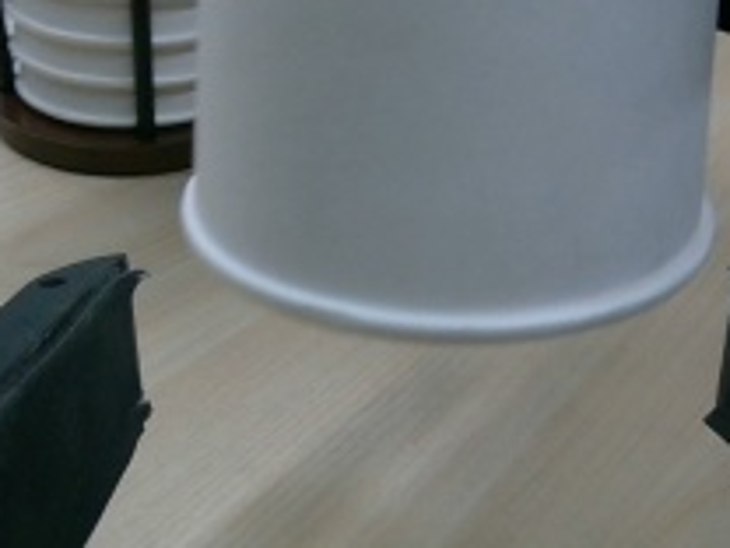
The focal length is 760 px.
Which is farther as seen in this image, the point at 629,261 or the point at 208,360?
the point at 208,360

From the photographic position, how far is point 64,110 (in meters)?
0.264

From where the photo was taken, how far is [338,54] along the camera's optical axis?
9.7 cm

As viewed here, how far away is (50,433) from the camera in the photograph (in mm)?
75

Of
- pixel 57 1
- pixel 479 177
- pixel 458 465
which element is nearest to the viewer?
pixel 479 177

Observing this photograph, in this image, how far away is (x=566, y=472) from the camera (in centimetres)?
18.8

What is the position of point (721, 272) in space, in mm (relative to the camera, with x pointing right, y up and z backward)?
(123, 1, -262)

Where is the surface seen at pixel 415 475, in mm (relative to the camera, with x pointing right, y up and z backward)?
(12, -48, -183)

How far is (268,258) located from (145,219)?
151mm

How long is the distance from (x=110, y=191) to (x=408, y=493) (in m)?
0.149

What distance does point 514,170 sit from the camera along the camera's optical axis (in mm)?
99

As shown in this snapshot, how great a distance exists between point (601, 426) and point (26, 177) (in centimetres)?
20.2

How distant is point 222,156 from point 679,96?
0.066m

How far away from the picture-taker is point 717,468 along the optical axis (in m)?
0.194

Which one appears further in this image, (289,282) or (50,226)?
(50,226)

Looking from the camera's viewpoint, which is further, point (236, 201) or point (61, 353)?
point (236, 201)

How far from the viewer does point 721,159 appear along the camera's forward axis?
0.327m

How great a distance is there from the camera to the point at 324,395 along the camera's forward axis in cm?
20.0

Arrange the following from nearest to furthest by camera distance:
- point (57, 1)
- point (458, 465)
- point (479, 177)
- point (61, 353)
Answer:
point (61, 353) → point (479, 177) → point (458, 465) → point (57, 1)

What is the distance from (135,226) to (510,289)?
172 mm

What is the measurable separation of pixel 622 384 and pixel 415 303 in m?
0.130

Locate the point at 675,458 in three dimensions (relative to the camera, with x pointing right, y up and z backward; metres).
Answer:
(0.079, -0.047, -0.195)

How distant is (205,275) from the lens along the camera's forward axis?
23.1 cm
